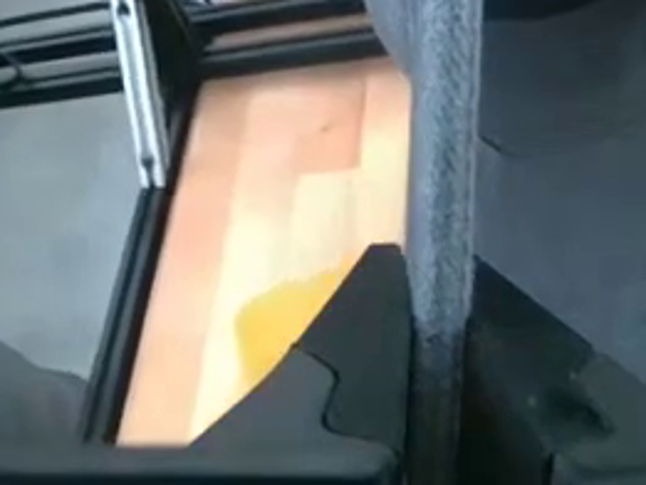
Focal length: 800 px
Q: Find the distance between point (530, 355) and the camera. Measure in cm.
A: It's 7.5 cm away.
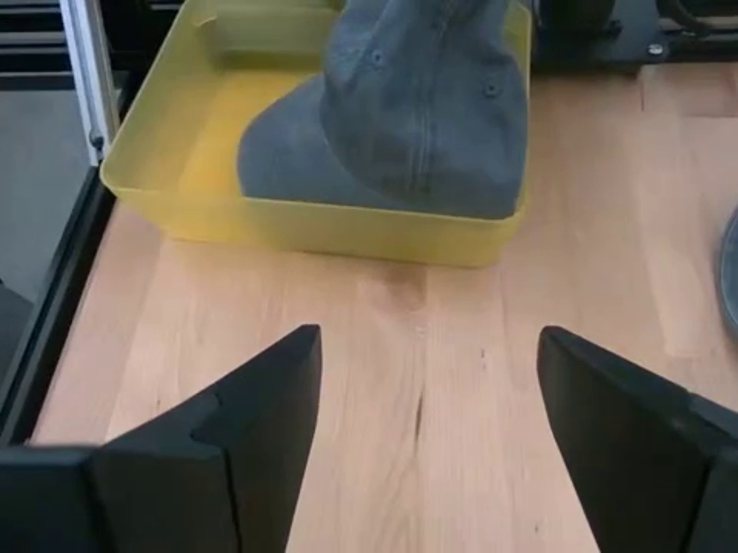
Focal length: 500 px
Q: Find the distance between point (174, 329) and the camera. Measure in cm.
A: It's 33.3 cm away.
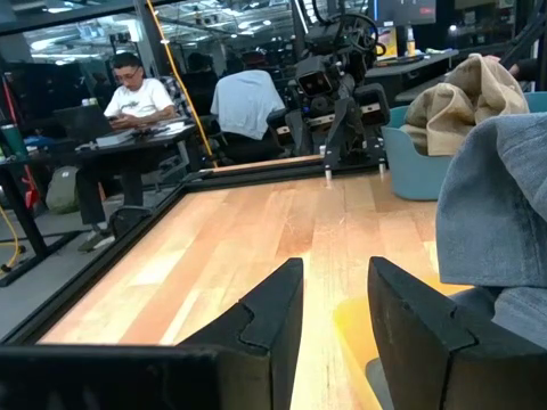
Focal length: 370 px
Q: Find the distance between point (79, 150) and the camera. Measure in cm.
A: It's 223.3 cm away.
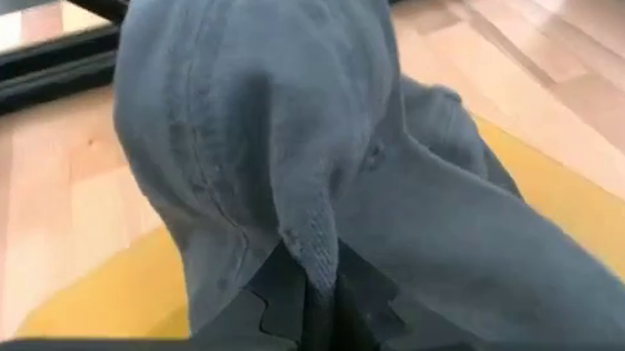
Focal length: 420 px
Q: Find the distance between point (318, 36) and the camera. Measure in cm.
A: It's 10.1 cm away.
